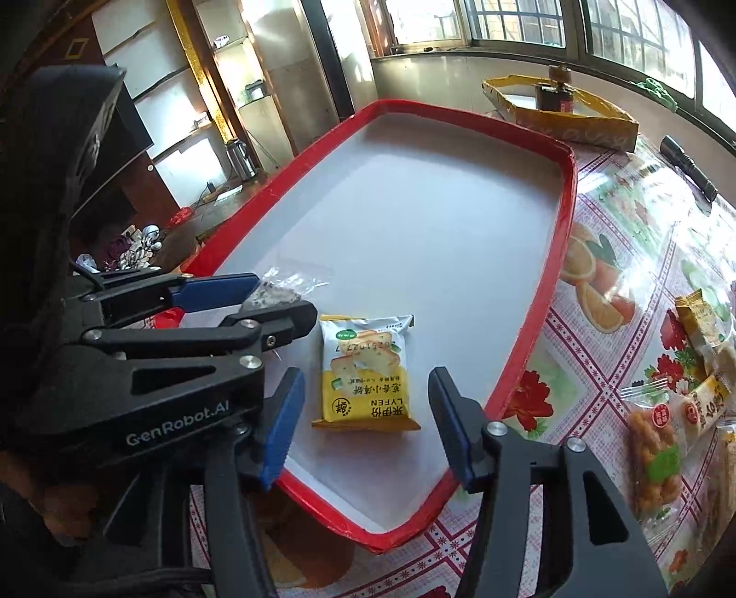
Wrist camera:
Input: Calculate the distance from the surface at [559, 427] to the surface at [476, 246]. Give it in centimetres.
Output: Estimated: 11.8 centimetres.
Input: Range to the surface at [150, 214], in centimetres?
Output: Somewhere near 147.5 centimetres.
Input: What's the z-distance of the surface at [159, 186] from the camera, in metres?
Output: About 1.415 metres from the camera.
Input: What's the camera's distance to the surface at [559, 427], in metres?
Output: Roughly 0.114 metres.
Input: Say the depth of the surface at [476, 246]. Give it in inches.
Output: I'd estimate 6.5 inches.
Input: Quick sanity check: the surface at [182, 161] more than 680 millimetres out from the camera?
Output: Yes
